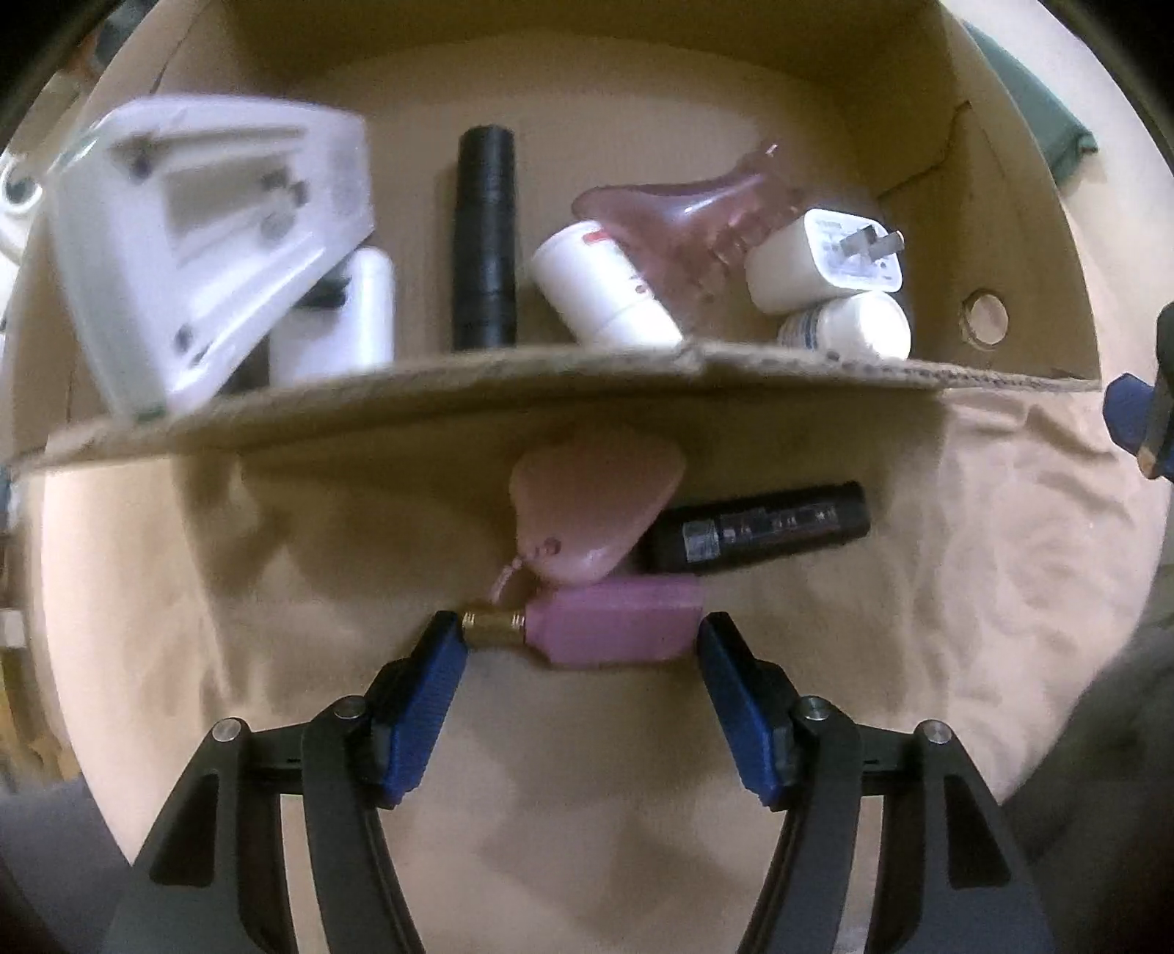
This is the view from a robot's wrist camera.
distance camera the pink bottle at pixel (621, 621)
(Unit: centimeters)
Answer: Roughly 11.0 cm.
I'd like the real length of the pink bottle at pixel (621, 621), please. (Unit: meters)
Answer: Roughly 0.062 m.
